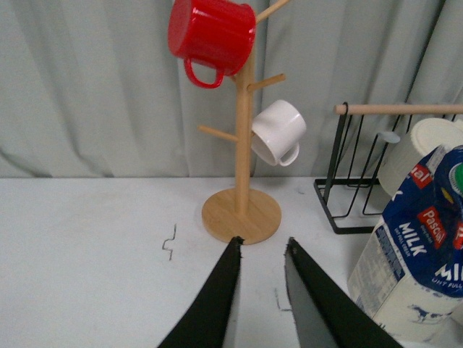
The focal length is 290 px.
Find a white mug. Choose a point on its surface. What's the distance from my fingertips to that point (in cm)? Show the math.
Where the fingertips would meet: pixel (256, 239), depth ≈ 10.2 cm
White mug: pixel (278, 127), depth ≈ 37.4 cm
Ahead = object depth − fingertip depth = 37.4 − 10.2 = 27.2 cm
Right of the fingertips ≈ 5.3 cm
Down from the fingertips ≈ -8.8 cm
Distance = √(ahead² + right² + down²) = √(27.2² + 5.3² + (-8.8)²) = 29.1 cm
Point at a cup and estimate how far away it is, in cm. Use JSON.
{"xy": [211, 32], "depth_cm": 26.0}
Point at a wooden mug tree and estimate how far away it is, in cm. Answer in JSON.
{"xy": [243, 212], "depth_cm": 43.8}
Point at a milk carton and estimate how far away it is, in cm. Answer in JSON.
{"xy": [406, 282], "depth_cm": 23.6}
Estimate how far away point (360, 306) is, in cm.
31.1
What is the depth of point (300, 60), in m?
0.398
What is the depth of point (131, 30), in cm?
37.1
